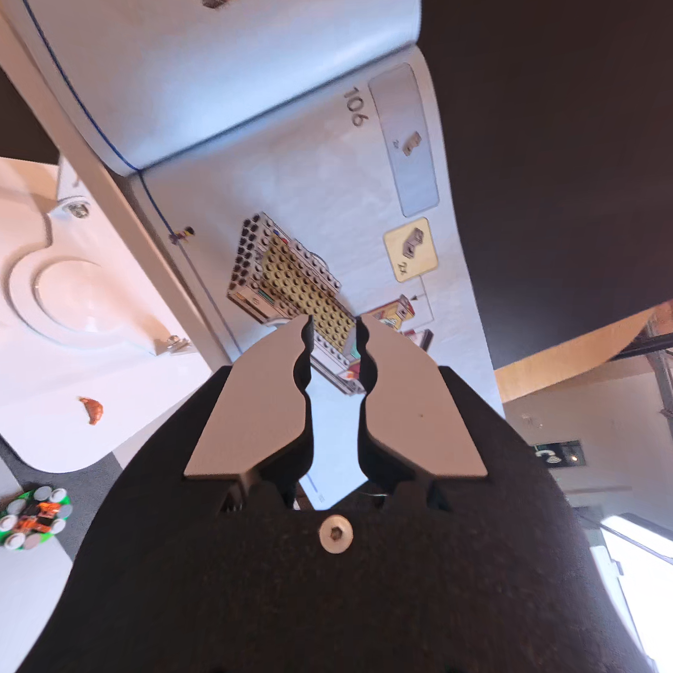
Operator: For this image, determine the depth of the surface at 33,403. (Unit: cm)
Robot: 18.6 centimetres
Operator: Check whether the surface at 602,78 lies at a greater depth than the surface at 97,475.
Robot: no
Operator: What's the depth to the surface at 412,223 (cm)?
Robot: 12.5 centimetres
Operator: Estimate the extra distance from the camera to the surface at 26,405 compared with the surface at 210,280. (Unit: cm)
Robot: 6.0 centimetres
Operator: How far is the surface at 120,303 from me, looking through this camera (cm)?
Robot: 24.6 centimetres
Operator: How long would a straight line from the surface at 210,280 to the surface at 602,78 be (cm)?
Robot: 18.2 centimetres
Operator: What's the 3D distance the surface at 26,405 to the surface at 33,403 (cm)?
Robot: 0.3 centimetres
